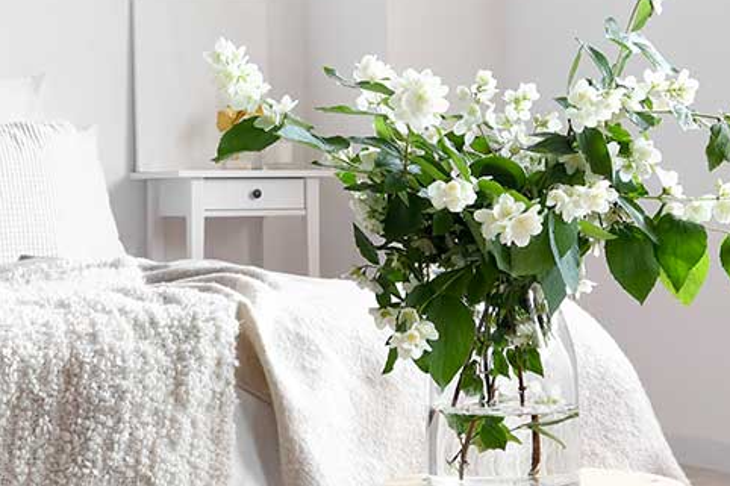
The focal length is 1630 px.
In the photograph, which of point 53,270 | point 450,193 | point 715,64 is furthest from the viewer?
point 715,64

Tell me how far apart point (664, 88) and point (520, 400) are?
0.43 meters

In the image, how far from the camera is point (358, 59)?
4.77 meters

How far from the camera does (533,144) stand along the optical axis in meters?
1.95

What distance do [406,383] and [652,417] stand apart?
49cm

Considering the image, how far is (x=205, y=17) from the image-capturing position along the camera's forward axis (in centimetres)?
483

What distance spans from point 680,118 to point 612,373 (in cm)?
99

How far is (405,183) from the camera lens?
1962 millimetres

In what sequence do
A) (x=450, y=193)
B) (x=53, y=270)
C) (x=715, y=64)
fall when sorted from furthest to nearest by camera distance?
(x=715, y=64) → (x=53, y=270) → (x=450, y=193)

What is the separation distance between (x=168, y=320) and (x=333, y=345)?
12.7 inches

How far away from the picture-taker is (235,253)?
193 inches

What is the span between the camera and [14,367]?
221cm

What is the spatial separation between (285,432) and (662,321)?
205cm

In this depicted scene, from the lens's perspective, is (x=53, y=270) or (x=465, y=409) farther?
(x=53, y=270)

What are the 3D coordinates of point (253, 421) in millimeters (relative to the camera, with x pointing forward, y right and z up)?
(2481, -169, -270)

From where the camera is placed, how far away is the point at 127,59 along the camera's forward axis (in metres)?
4.74

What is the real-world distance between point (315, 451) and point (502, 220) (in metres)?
0.75

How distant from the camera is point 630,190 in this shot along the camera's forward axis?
1943mm

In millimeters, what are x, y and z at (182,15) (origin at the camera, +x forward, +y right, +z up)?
(4785, -542, 674)

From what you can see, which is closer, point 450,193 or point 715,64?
point 450,193

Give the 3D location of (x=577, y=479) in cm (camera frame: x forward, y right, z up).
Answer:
(211, 27, -30)

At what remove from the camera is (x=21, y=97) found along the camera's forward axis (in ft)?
13.8
